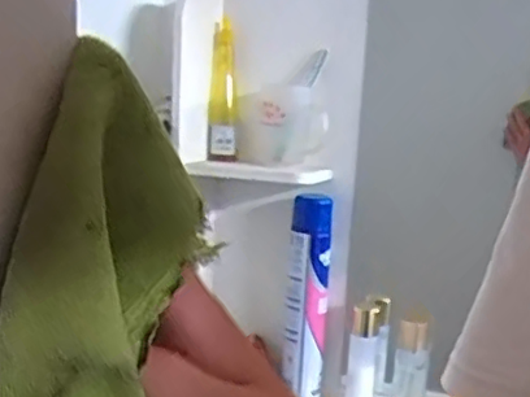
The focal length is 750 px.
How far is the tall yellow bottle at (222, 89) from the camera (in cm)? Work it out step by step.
Endpoints: (222, 17), (222, 161)
Actual span ≈ 21.5 cm
Span in pixels = 161 - 17 = 144 px
Distance from the camera = focal length · actual span / span in pixels = 750 · 21.5 / 144 = 112.0 cm
